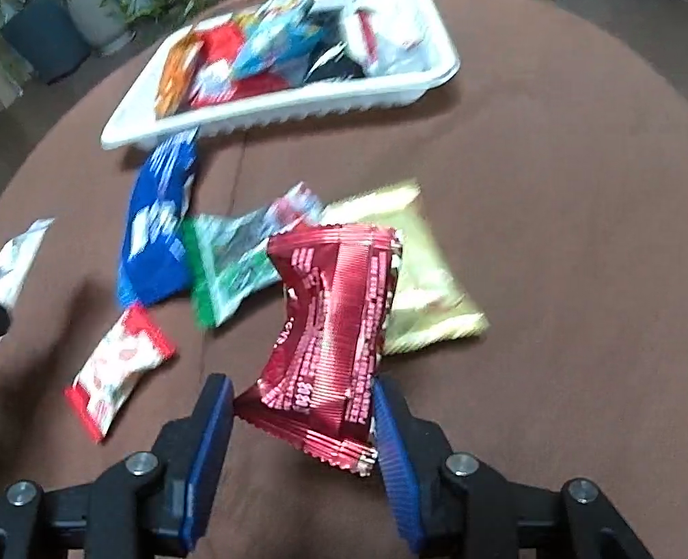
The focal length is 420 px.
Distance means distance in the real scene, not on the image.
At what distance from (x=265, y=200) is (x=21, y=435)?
0.222 meters

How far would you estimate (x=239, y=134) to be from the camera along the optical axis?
0.955 feet

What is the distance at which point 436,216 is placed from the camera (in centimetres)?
21.5

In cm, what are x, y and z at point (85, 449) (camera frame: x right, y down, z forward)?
(-13.9, 9.4, 18.3)

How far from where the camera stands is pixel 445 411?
163 mm

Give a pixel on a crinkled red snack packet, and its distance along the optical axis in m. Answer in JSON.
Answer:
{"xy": [333, 326], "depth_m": 0.116}

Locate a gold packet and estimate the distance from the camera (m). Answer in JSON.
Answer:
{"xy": [425, 285], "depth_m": 0.183}

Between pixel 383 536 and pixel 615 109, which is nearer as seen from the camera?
pixel 383 536

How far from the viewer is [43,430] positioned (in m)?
0.193

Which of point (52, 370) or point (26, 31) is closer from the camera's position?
point (52, 370)

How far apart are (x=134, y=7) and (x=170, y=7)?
0.208 m

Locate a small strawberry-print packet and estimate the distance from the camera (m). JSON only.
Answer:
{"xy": [118, 367], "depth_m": 0.189}

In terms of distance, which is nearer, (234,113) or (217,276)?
(217,276)

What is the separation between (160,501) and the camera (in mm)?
65

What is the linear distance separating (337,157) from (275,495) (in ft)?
0.639

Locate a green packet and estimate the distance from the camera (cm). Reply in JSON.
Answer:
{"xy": [231, 264], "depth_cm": 21.1}

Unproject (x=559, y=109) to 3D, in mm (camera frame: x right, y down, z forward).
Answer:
(149, -113, 240)

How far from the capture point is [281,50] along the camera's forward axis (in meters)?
0.274

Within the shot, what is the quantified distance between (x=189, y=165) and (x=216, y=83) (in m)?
0.097

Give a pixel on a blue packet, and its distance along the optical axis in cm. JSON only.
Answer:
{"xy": [159, 223], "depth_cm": 21.4}

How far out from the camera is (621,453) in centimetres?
13.3

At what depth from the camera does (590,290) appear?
6.87 inches
